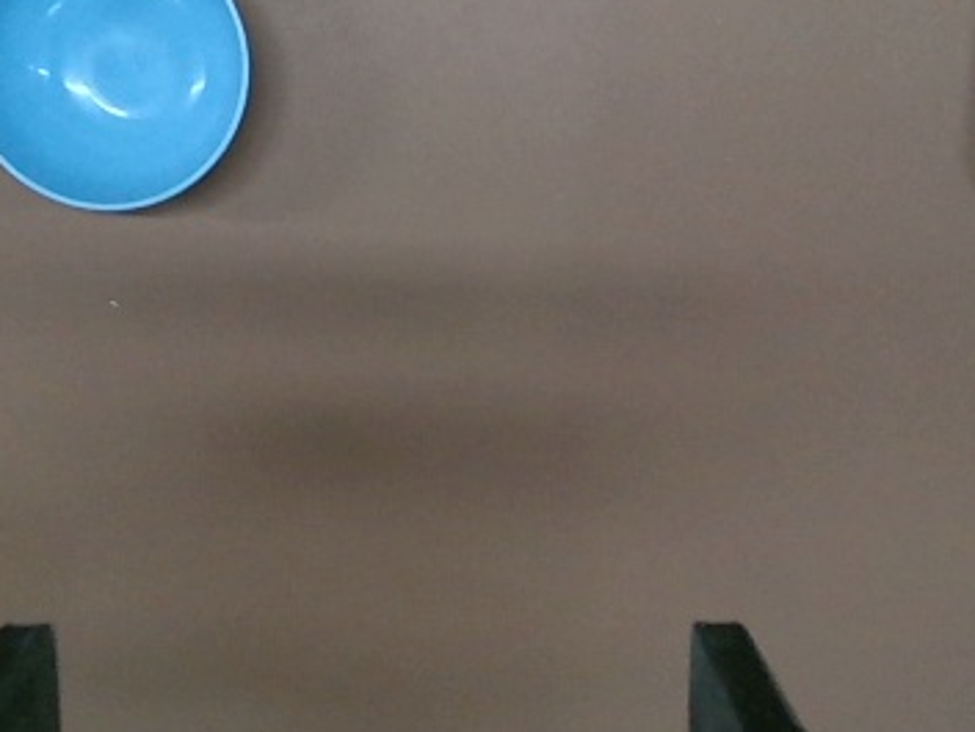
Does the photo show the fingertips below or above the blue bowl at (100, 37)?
Below

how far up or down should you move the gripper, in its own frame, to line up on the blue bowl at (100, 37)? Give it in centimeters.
Up 13.0cm

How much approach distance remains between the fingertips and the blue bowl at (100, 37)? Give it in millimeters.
Around 374mm

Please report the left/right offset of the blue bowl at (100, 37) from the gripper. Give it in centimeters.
Left 16.0cm

